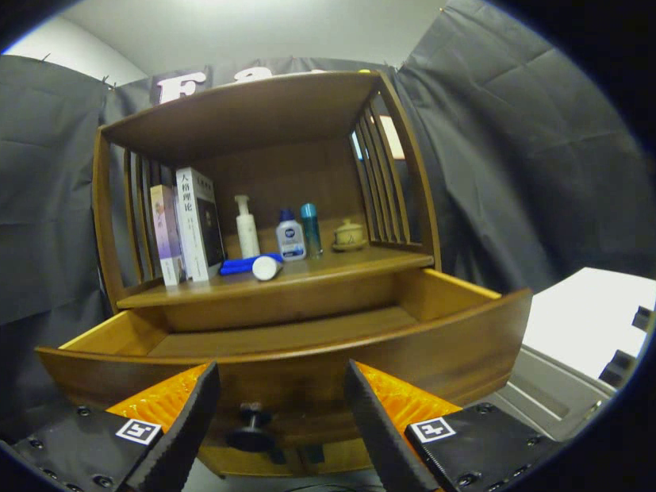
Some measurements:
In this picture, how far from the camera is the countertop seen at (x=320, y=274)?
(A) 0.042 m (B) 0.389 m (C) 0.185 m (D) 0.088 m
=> (B) 0.389 m
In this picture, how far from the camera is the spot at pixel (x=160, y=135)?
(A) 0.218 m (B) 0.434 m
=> (B) 0.434 m
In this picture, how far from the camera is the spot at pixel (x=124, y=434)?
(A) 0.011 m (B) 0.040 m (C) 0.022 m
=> (B) 0.040 m
